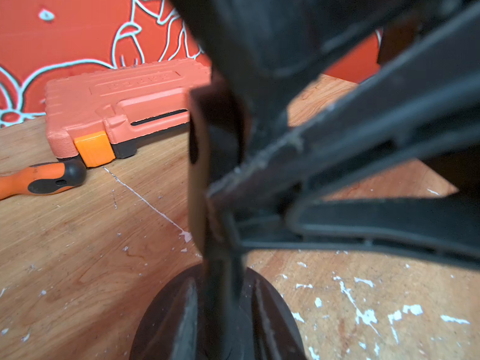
How far is the orange tool case at (77, 112) displaced sideways from the gripper fingers in cm? A rough figure will do. -> 19 to the left
Based on the wrist camera, what up or down move of the end effector aligns it with the orange tool case at (77, 112) in cm? A rough figure will do. -> 3 up
If the gripper moves 9 cm in the direction it points, is it still short of the orange tool case at (77, 112), or not? Write 1 for yes and 0 for no. -> 1
